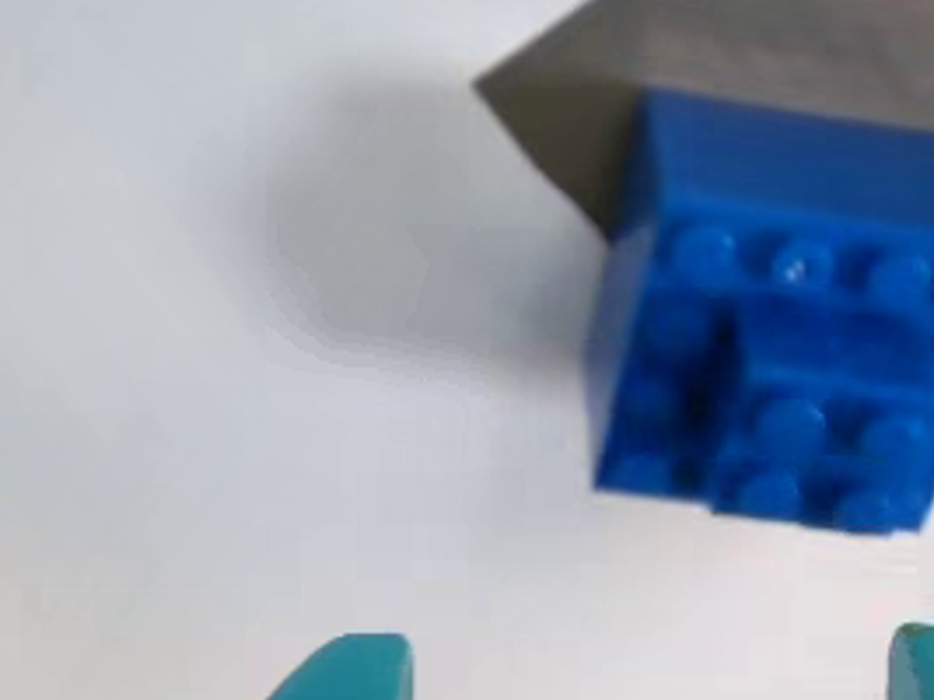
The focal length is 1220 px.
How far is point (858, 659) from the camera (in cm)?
14.6
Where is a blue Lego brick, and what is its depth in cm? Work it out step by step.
Pixel: (802, 341)
Endpoints: (784, 520), (850, 123)
Size in the image = sqrt((850 - 784)**2 + (520 - 123)**2) = 402 px
True size ~ 3.2 cm
Distance from the camera = focal length * true size / size in the image = 1220 * 3.2 / 402 = 9.7 cm
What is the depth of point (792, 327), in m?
0.09
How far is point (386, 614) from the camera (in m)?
0.14
